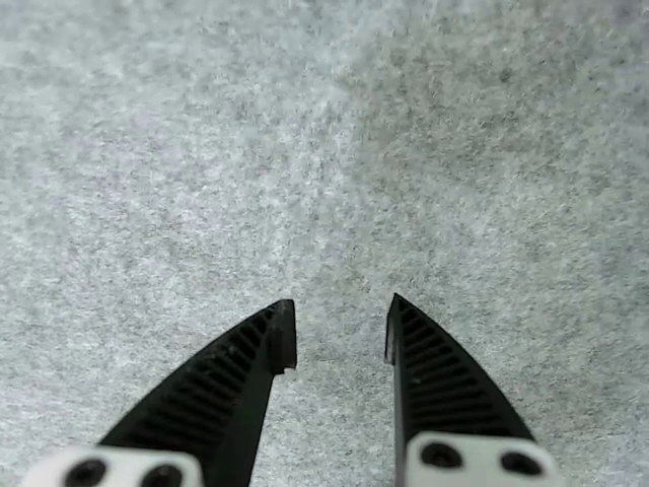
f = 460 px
<question>Depth reading at point (422,196), in inches? Answer in JSON.</question>
<answer>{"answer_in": 6.7}</answer>
<question>Depth reading at point (385,159), in inches? Answer in JSON.</question>
<answer>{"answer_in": 6.4}</answer>
<question>Depth reading at point (409,81), in inches? Answer in JSON.</question>
<answer>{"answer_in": 5.8}</answer>
<question>Depth reading at point (250,439), in inches? Answer in JSON.</question>
<answer>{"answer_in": 3.9}</answer>
<question>Depth reading at point (359,135), in inches? Answer in JSON.</question>
<answer>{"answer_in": 6.2}</answer>
